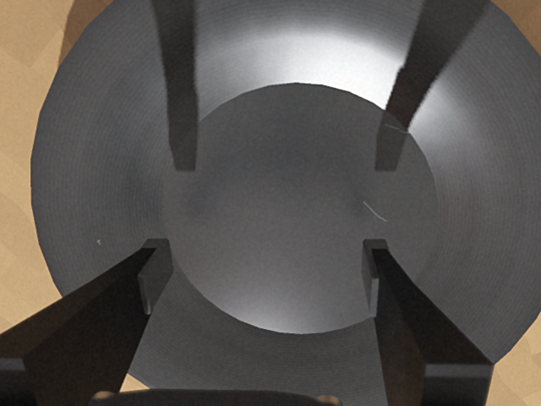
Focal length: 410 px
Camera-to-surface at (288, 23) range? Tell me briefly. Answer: That's 12.0cm.
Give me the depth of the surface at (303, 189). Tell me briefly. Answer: The camera is 14.7cm from the surface at (303, 189).
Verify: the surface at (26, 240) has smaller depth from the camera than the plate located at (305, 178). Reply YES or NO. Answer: NO
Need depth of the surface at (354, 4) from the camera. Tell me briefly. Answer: It's roughly 11.4cm from the lens.
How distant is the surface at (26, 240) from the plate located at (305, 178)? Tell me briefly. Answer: Somewhere around 11.5cm.
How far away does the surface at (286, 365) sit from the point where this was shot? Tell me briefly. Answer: Approximately 17.1cm.
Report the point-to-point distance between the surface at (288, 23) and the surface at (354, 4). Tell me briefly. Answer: Looks like 1.9cm.
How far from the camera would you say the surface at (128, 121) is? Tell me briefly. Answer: Approximately 13.6cm.
